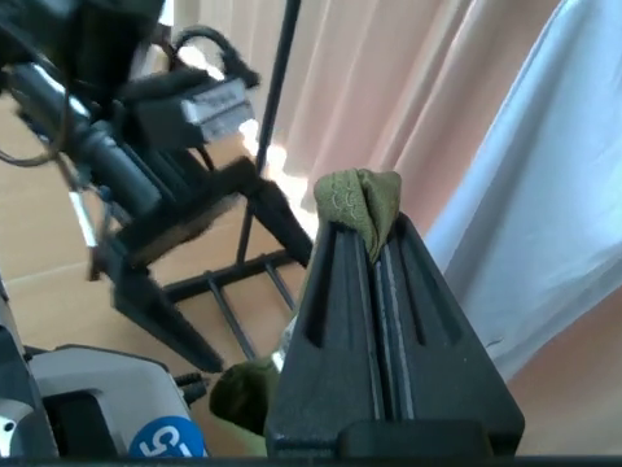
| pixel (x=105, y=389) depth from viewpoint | 63 cm. |
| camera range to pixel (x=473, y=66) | 68 cm. |
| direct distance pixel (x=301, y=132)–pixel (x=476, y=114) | 51 cm. |
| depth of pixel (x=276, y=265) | 112 cm. |
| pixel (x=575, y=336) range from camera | 72 cm. |
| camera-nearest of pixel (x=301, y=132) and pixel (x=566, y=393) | Pixel (x=566, y=393). |
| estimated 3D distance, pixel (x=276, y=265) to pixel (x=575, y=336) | 70 cm. |
